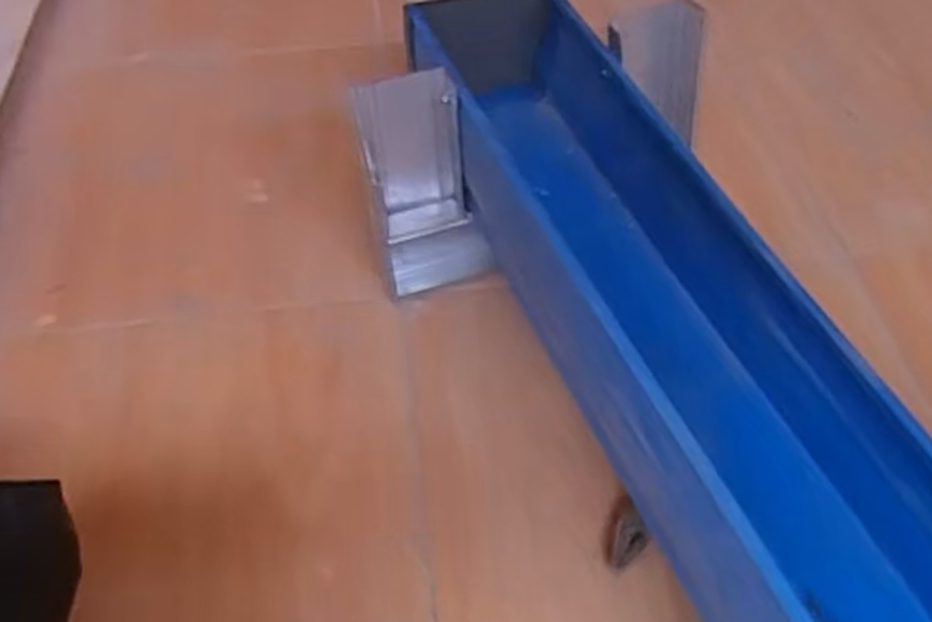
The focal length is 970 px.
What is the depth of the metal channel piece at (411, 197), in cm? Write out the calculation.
Opposite edges: (397, 75), (443, 287)
Real size: about 17.7 cm
Apparent size = sqrt((443 - 397)^2 + (287 - 75)^2) = 217 px
Distance = focal length * real size / apparent size = 970 * 17.7 / 217 = 79.1 cm
